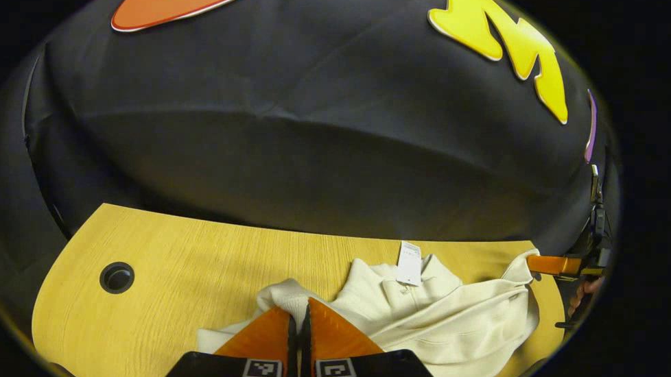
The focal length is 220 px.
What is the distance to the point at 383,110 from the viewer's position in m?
0.214

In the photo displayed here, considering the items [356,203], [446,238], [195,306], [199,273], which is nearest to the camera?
[195,306]

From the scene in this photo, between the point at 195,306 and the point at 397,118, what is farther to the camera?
the point at 397,118

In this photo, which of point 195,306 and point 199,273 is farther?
point 199,273

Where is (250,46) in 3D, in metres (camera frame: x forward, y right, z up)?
(0.160, -0.074, 0.162)

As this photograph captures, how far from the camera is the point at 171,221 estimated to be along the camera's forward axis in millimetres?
244

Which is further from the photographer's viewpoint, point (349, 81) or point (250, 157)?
point (250, 157)

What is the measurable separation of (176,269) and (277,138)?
0.205m

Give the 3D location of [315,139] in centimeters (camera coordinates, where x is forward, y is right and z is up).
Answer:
(22.8, -2.0, 5.9)

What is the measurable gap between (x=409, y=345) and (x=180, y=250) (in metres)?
0.291

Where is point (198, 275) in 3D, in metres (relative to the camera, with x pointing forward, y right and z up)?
(0.188, -0.148, -0.108)

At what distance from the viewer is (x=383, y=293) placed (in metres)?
0.227

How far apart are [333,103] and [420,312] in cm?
26.8

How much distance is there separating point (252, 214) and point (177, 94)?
7.98 inches

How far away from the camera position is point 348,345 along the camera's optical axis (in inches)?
2.92

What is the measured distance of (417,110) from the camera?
214mm

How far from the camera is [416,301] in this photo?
8.71 inches

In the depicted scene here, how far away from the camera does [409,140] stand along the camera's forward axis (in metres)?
0.236

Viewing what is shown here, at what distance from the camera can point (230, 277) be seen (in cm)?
20.2

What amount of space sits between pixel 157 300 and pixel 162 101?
250mm

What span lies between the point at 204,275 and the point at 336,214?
189 mm

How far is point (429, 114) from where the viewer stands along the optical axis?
8.57 inches

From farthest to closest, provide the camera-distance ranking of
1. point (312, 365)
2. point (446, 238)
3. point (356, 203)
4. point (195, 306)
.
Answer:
point (446, 238) → point (356, 203) → point (195, 306) → point (312, 365)
